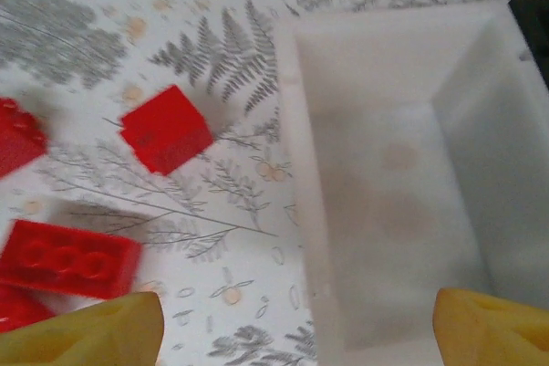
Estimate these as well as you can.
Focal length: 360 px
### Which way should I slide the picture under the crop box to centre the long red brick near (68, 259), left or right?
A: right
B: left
A

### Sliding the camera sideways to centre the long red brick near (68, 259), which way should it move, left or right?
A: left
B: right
A

